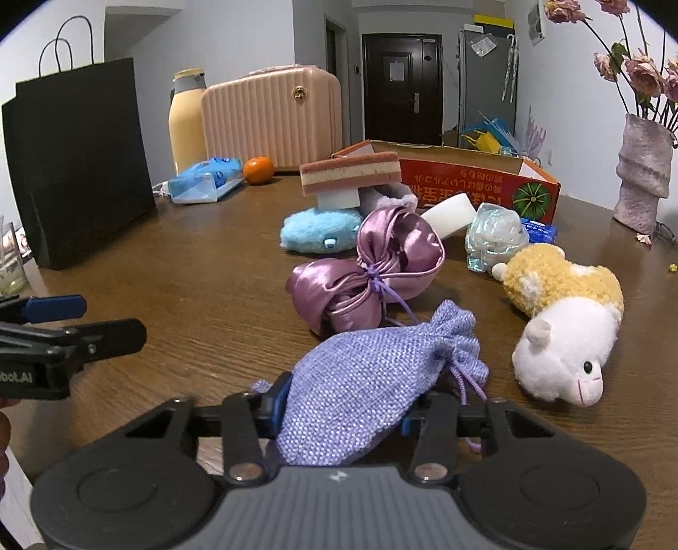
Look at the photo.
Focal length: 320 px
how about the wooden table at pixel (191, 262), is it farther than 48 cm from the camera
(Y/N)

N

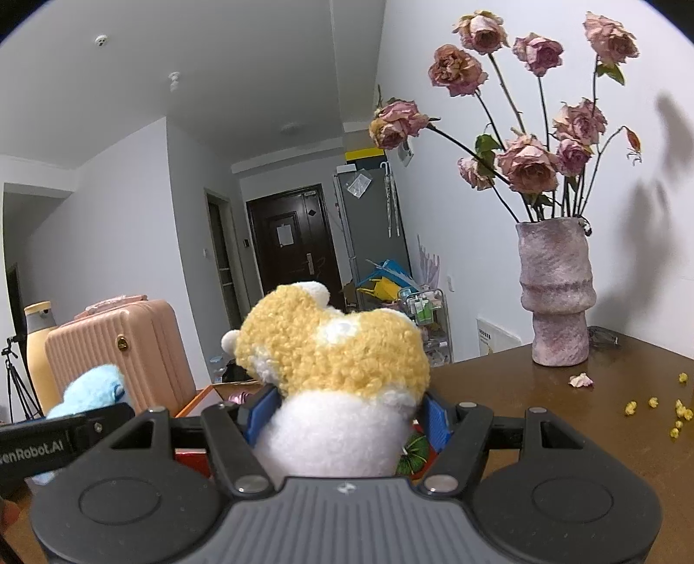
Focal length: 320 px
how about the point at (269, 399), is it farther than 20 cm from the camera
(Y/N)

N

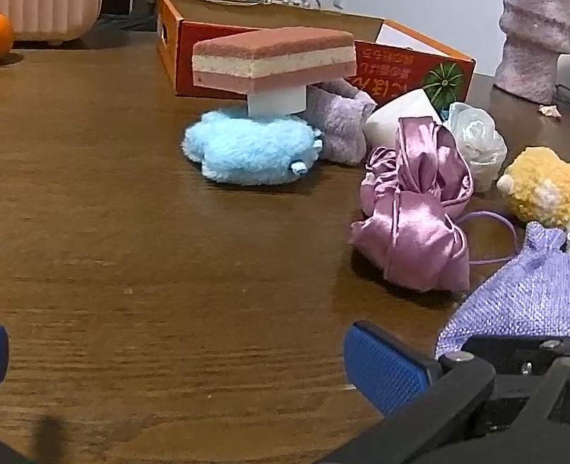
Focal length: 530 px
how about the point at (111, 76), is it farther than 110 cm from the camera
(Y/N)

N

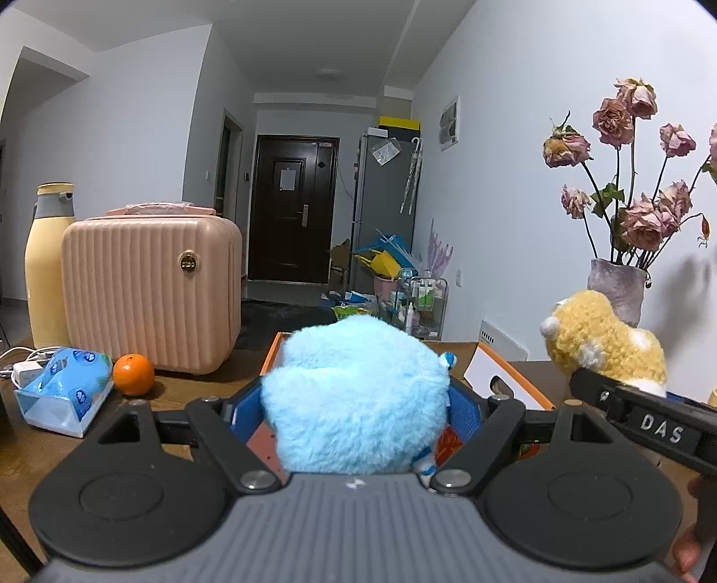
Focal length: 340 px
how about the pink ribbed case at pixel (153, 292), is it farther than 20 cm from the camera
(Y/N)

Y

